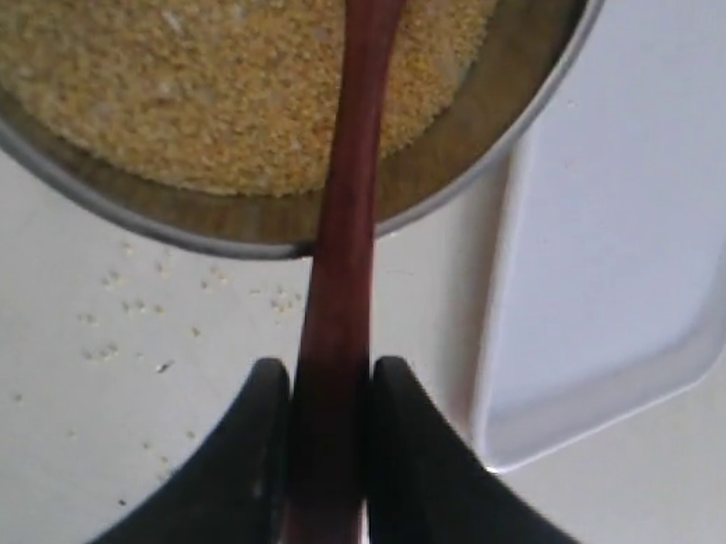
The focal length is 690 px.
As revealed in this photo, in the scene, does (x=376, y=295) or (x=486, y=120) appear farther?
(x=376, y=295)

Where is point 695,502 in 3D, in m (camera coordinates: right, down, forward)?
(0.219, 0.151, 0.482)

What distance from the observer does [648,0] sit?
254mm

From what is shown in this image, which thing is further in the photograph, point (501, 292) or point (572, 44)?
point (501, 292)

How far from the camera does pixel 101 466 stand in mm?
196

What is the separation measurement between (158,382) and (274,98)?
101 millimetres

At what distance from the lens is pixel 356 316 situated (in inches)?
4.32

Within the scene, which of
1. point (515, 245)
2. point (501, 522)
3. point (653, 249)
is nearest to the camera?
point (501, 522)

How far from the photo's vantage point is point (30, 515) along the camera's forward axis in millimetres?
189

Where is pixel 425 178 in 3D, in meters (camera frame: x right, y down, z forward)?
(0.013, -0.020, 0.144)

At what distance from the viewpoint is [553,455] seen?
345 mm

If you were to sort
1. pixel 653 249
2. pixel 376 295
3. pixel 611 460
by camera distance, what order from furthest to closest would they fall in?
pixel 611 460, pixel 653 249, pixel 376 295

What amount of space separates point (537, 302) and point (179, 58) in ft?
0.67

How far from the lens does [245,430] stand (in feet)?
0.30

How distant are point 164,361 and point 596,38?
0.18 meters

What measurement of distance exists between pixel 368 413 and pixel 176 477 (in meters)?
0.04

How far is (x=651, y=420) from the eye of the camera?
39.4 cm

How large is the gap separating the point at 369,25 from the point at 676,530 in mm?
467

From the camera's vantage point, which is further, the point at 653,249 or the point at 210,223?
the point at 653,249

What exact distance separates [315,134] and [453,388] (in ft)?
0.54

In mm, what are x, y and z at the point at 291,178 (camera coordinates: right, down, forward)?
(-14, -19, 136)

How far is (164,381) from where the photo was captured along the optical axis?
0.648ft

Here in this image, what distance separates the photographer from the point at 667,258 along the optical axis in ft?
1.10
